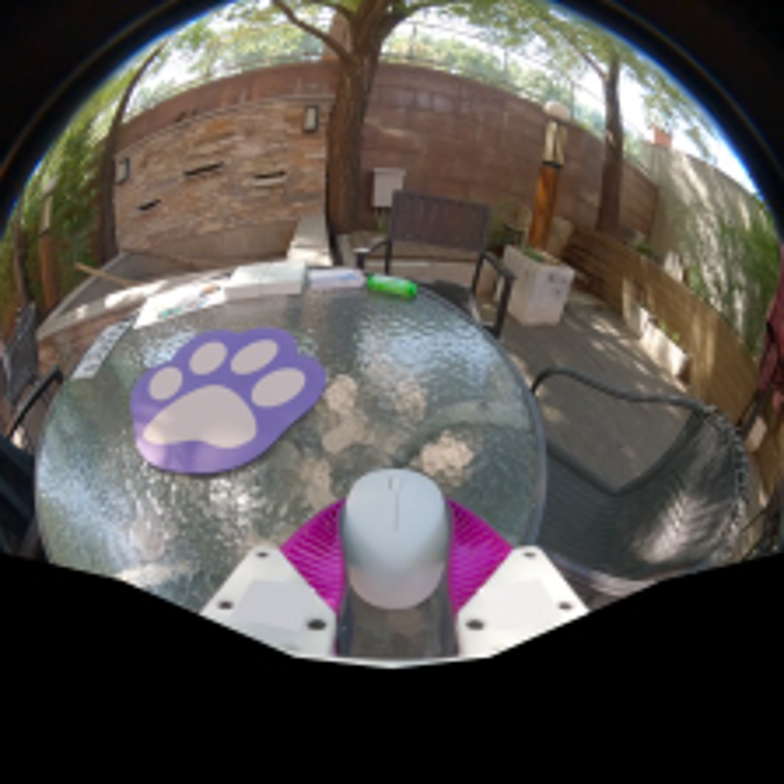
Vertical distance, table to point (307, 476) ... 0mm
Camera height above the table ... 239mm
